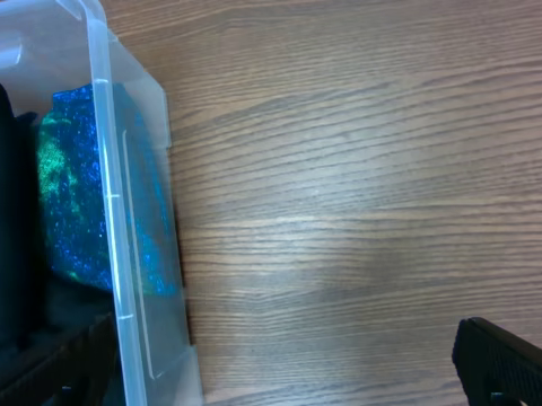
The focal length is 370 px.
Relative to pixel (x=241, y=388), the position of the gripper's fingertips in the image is higher.
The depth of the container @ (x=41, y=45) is 30 cm.
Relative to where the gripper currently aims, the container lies 20 cm left and 6 cm up.
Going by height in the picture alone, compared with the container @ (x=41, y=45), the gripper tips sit lower.
